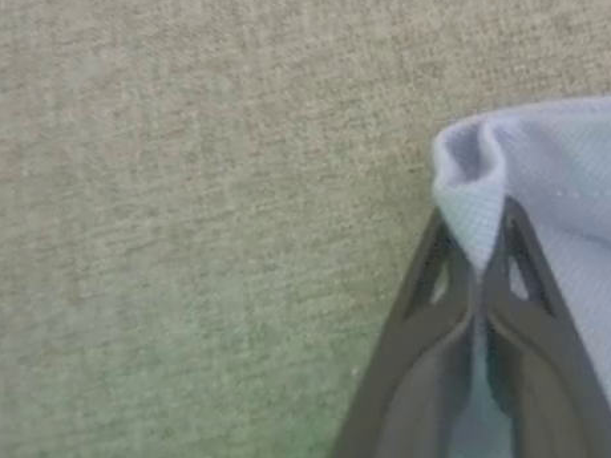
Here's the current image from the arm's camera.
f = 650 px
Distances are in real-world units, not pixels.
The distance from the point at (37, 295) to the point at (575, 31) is 10 cm.
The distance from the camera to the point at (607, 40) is 10 cm.
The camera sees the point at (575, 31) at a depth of 10 cm.
